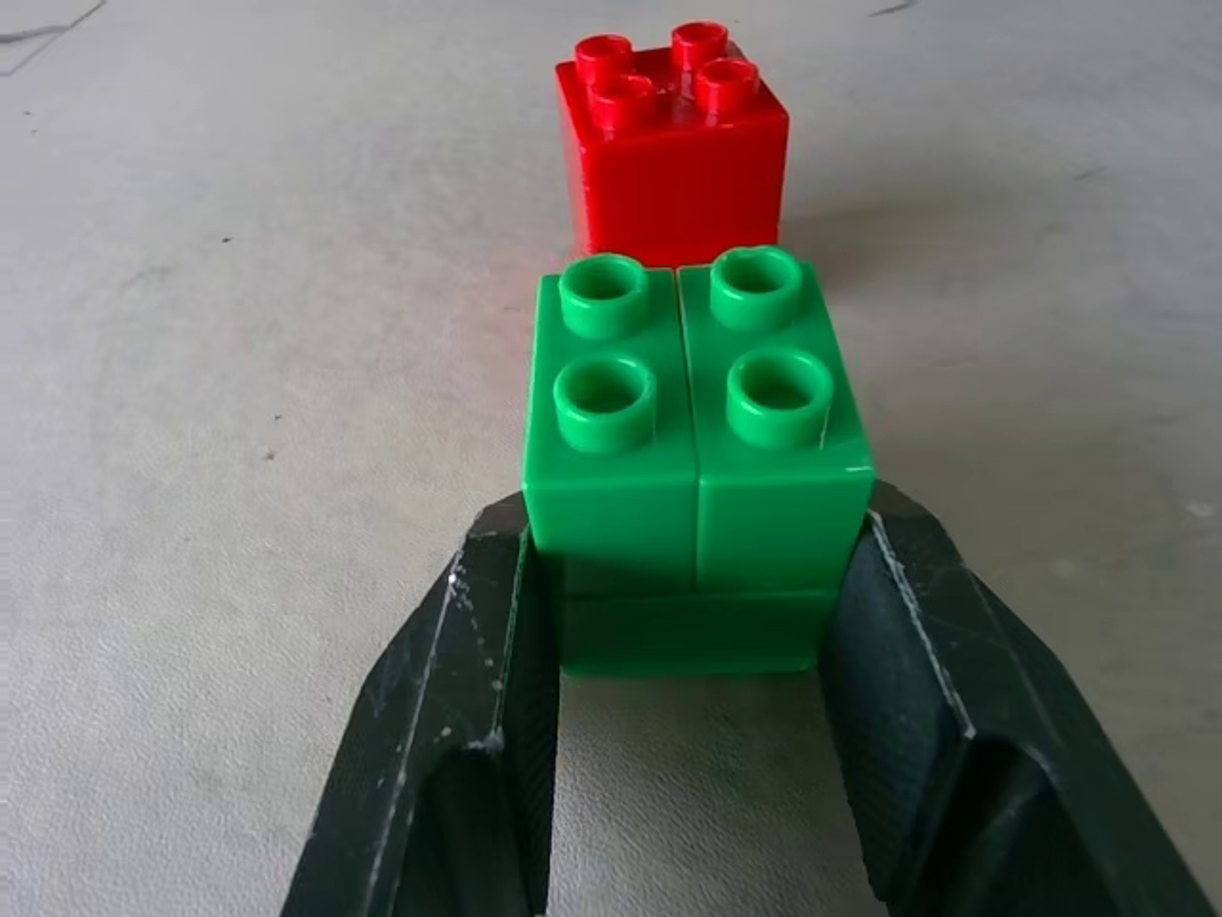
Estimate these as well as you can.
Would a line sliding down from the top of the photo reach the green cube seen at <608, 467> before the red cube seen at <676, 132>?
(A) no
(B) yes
A
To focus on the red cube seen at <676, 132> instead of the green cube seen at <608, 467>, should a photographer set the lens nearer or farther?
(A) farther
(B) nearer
A
